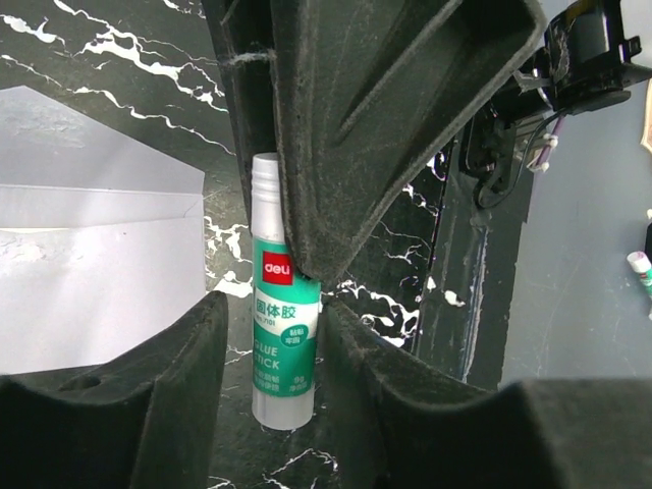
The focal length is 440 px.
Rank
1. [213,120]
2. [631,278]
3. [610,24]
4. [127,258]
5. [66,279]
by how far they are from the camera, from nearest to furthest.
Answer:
[66,279] → [127,258] → [213,120] → [610,24] → [631,278]

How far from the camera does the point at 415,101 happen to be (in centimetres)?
10.9

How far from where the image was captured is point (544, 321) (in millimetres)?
521

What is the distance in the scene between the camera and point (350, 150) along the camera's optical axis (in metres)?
0.10

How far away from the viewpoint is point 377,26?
9.6 centimetres

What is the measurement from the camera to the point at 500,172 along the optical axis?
0.49m

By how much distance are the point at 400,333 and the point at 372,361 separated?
0.32 meters

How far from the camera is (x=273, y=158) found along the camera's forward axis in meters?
0.11

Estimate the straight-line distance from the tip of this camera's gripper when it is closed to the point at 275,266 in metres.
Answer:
0.04

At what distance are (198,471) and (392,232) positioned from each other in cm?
33.0

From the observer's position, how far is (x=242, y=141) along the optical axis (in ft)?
0.39

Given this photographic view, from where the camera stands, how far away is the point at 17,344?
0.769 ft

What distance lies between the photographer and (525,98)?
0.46 metres

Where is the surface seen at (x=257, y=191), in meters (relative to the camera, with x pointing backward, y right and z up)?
(-0.113, -0.018, 0.014)

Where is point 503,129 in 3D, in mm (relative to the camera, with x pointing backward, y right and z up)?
(-500, 191, 124)

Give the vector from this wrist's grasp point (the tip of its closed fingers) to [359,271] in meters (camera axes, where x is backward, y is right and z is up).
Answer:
(-0.233, 0.046, -0.004)

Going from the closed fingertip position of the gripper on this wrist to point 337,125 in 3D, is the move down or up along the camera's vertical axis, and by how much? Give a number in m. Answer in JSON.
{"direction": "up", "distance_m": 0.045}

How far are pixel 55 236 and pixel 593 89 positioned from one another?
43.3cm

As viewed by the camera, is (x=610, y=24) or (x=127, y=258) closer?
(x=127, y=258)

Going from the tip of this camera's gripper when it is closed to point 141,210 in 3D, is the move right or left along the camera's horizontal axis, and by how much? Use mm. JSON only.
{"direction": "left", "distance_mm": 104}

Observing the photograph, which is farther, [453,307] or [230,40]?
[453,307]

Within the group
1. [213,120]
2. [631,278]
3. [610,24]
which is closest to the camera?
[213,120]

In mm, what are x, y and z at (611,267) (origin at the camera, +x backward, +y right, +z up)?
(-617, 374, -30)

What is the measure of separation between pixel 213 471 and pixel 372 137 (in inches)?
10.82

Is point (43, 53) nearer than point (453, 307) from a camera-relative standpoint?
Yes

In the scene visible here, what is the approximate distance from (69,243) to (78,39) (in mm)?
136

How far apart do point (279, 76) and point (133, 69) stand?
0.813 feet
